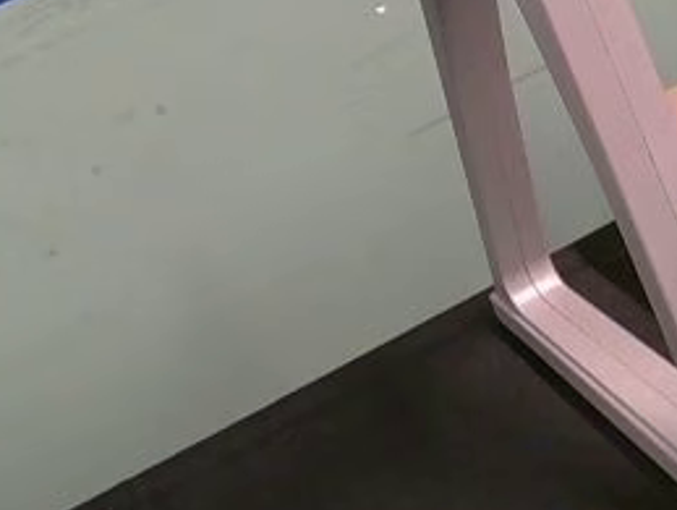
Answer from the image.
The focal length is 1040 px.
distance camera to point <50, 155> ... 63.3 cm.
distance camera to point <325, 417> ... 39.5 cm.
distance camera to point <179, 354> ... 70.7 cm.
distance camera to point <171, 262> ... 68.1 cm.
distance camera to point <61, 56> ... 61.0 cm.
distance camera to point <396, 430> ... 37.4 cm.
